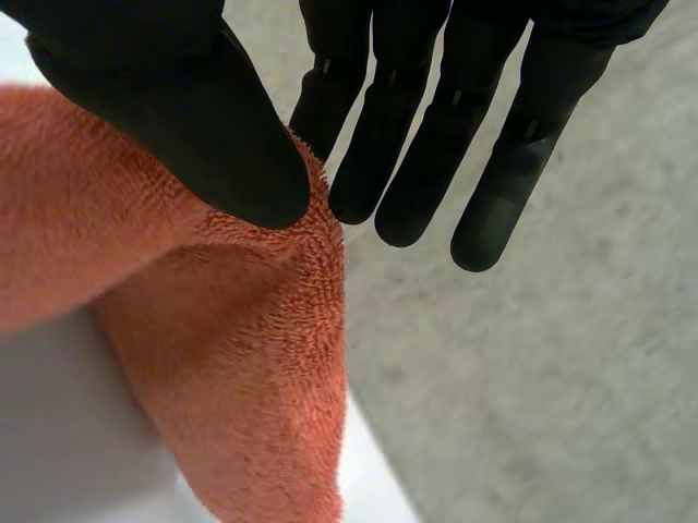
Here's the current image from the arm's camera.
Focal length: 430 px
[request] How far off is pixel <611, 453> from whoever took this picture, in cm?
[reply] 52.1 cm
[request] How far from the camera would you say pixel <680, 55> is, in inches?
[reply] 21.3 in
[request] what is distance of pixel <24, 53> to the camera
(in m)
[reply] 0.417 m
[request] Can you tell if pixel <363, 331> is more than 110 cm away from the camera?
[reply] no
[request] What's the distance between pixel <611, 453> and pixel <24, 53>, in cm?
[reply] 78.4 cm
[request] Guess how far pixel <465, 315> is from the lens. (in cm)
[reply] 59.6 cm
